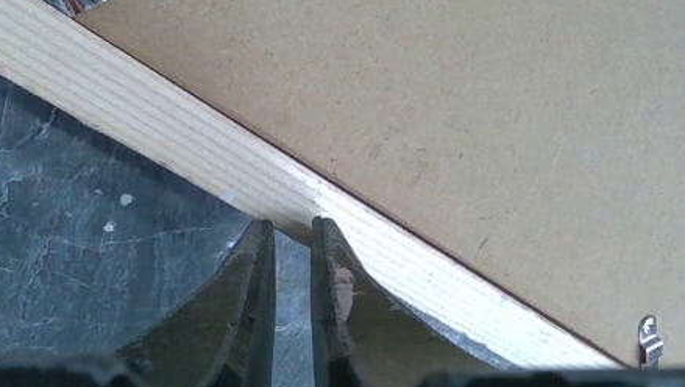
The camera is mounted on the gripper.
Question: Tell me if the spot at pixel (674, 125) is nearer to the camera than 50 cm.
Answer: Yes

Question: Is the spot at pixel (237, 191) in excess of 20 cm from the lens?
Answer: No

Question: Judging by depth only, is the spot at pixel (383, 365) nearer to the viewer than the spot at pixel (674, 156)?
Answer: Yes

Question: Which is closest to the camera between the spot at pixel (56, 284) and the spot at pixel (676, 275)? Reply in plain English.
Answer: In the comparison between the spot at pixel (56, 284) and the spot at pixel (676, 275), the closer to the camera is the spot at pixel (56, 284).

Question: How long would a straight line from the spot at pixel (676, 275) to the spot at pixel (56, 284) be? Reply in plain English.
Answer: Straight-line distance, the spot at pixel (676, 275) to the spot at pixel (56, 284): 19.0 cm.

